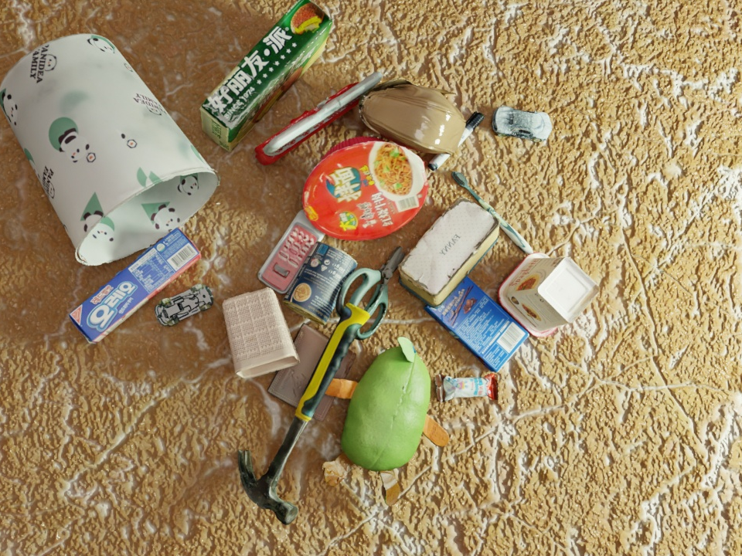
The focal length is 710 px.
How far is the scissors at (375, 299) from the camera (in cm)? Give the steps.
Opposite edges: (396, 247), (367, 338)
Real span across the line of sight ≈ 14.9 cm
Apparent span = √((396 − 367)² + (338 − 247)²) = 96 px
Depth = focal length × real span ÷ apparent span = 710 × 14.9 ÷ 96 = 110.2 cm
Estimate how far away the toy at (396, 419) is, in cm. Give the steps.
Opposite edges: (397, 338), (397, 499)
Real span across the line of sight ≈ 24.6 cm
Apparent span = 499 − 338 = 161 px
Depth = focal length × real span ÷ apparent span = 710 × 24.6 ÷ 161 = 108.5 cm
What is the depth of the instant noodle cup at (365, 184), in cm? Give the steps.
Opposite edges: (302, 190), (428, 190)
Real span across the line of sight ≈ 19.1 cm
Apparent span = 428 − 302 = 126 px
Depth = focal length × real span ÷ apparent span = 710 × 19.1 ÷ 126 = 107.6 cm
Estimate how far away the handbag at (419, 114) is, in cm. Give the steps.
Opposite edges: (363, 96), (462, 134)
Real span across the line of sight ≈ 16.0 cm
Apparent span = √((462 − 363)² + (134 − 96)²) = 106 px
Depth = focal length × real span ÷ apparent span = 710 × 16.0 ÷ 106 = 107.2 cm
